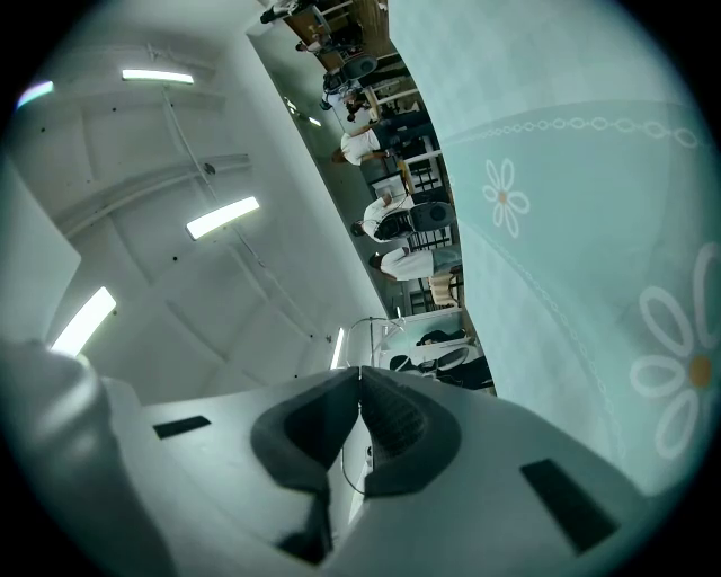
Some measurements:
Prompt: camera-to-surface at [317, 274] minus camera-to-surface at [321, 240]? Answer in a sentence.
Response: I'd say 0.57 m.

